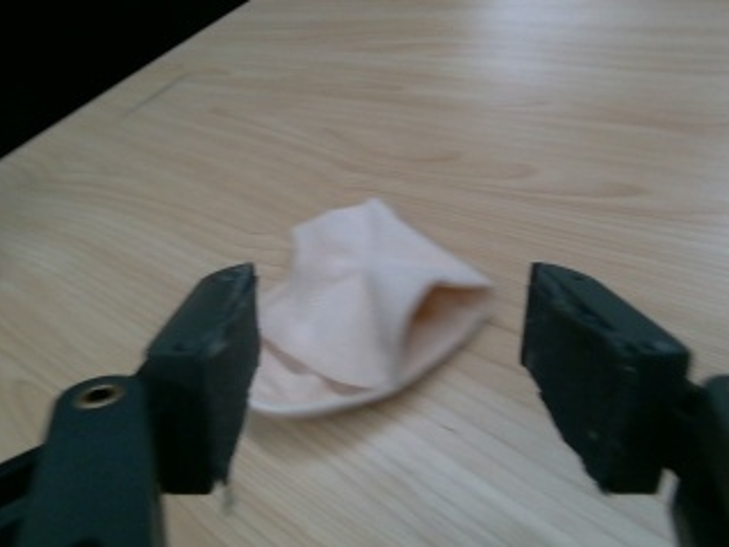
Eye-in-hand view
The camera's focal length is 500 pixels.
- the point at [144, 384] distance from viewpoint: 6.7 cm.
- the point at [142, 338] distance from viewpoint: 23.2 cm.
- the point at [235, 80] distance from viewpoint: 41.8 cm.
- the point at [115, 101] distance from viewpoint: 45.0 cm.
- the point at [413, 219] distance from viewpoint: 24.6 cm.
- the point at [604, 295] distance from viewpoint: 8.4 cm.
